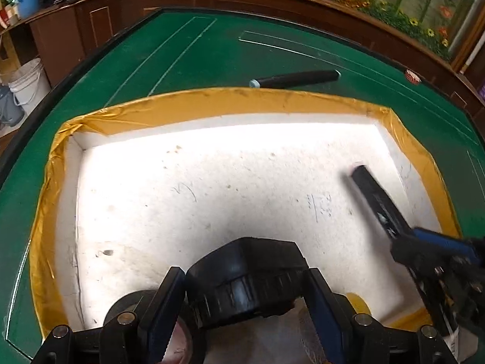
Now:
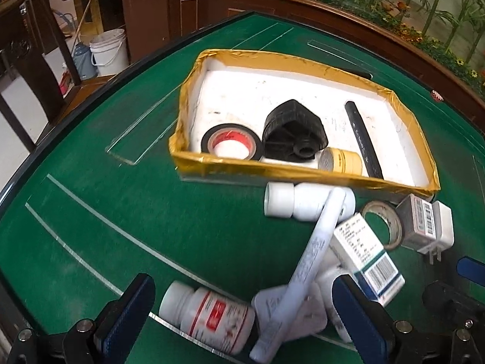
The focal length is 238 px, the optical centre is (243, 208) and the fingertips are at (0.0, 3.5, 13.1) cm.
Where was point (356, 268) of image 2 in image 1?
out of view
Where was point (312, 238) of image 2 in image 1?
out of view
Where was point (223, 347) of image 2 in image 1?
out of view
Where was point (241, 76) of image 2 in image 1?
[137, 145]
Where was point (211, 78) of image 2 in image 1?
[89, 165]
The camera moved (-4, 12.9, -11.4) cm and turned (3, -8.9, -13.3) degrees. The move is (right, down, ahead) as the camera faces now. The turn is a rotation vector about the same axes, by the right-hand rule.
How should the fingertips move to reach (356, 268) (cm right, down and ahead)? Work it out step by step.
Match in image 1: out of view, so can't triangulate
Depth by eye ≈ 16.4 cm
Right of the camera ≈ 8.7 cm
Down from the camera ≈ 4.6 cm
From the fingertips = (right, down, depth) − fingertips = (8.7, 4.6, 16.4) − (0.0, 3.5, 13.1) = (8.7, 1.1, 3.3) cm
If I closed now, would that point be between the fingertips? no
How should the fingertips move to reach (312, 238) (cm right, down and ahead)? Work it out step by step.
Match in image 1: out of view, so can't triangulate
Depth by eye ≈ 16.3 cm
Right of the camera ≈ 4.9 cm
Down from the camera ≈ 2.2 cm
From the fingertips = (right, down, depth) − fingertips = (4.9, 2.2, 16.3) − (0.0, 3.5, 13.1) = (4.9, -1.3, 3.2) cm
If I closed now, would that point be between the fingertips? no
